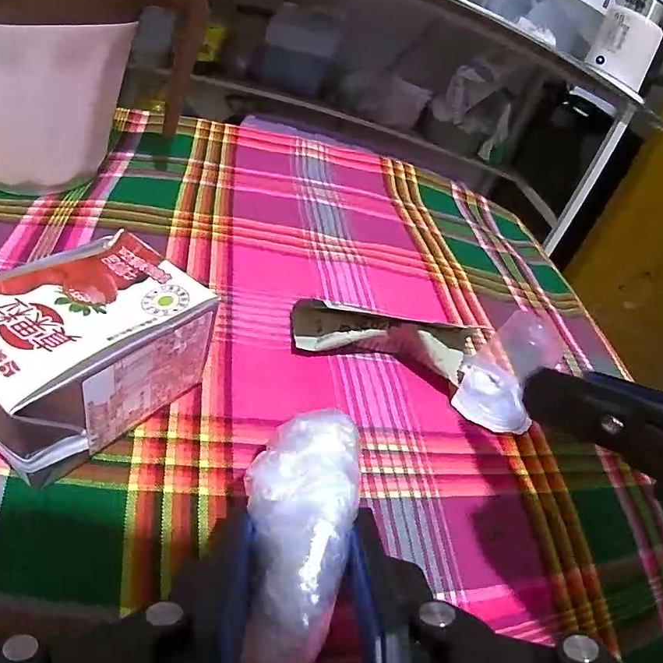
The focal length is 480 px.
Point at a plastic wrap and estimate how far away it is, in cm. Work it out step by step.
Location: (301, 484)
Endpoints: (255, 547), (348, 548)
Size in the image = sqrt((348 - 255)**2 + (548 - 547)**2) = 93 px
Real size ~ 2.1 cm
Depth = focal length * real size / size in the image = 480 * 2.1 / 93 = 10.8 cm
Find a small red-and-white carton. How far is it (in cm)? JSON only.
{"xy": [76, 343], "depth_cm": 11.4}
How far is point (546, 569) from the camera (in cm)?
15.3
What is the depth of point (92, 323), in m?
0.121
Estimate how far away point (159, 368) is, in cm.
13.5
